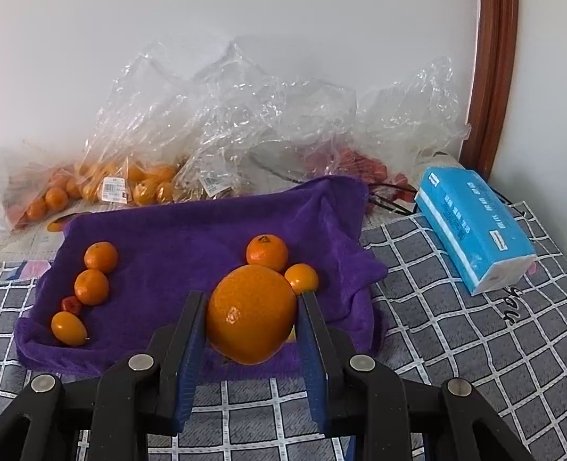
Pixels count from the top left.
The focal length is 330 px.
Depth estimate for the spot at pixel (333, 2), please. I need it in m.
Its depth is about 0.405 meters.

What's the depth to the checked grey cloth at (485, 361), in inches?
About 9.9 inches.

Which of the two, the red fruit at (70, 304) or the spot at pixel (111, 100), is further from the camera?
The spot at pixel (111, 100) is the more distant one.

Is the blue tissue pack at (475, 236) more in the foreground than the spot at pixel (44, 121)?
yes

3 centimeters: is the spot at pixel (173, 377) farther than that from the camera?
yes

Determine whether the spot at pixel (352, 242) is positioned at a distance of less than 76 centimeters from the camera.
yes

